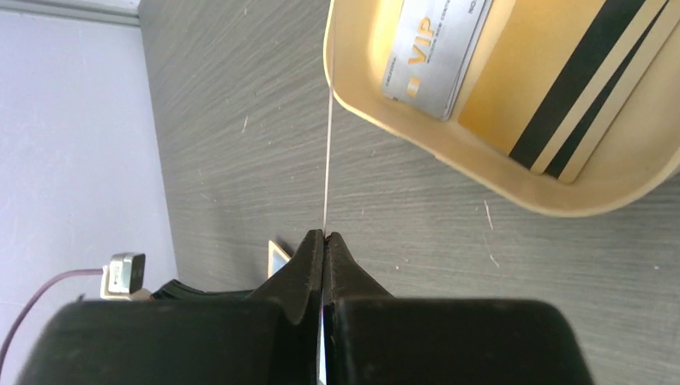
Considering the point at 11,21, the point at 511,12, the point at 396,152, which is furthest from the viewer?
the point at 11,21

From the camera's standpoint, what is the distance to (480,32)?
0.632 feet

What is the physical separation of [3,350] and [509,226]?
86.9cm

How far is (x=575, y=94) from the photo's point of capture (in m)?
0.163

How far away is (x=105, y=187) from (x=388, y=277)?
72.7 centimetres

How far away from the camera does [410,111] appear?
0.759 feet

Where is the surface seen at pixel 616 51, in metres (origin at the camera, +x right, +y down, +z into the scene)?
(0.111, -0.056, 0.150)

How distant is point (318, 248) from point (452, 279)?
0.145 metres

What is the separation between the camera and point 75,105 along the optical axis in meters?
0.740

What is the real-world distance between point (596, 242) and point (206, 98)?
486mm

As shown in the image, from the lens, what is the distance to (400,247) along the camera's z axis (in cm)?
26.6

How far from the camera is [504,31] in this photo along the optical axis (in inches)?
7.15

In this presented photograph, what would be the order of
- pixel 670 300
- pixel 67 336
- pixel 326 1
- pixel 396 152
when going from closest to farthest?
1. pixel 67 336
2. pixel 670 300
3. pixel 396 152
4. pixel 326 1

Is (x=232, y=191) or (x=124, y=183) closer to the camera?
(x=232, y=191)

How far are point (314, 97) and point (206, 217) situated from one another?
0.347 m

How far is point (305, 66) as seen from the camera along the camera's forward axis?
326 mm

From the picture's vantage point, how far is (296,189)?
0.364m

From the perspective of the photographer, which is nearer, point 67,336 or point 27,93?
point 67,336

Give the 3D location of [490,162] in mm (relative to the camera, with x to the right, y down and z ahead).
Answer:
(75, -15, 187)

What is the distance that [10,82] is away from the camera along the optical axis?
2.228 ft

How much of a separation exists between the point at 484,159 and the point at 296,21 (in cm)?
22.4

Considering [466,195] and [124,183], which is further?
[124,183]

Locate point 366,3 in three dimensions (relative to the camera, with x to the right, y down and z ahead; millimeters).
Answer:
(17, -119, 233)
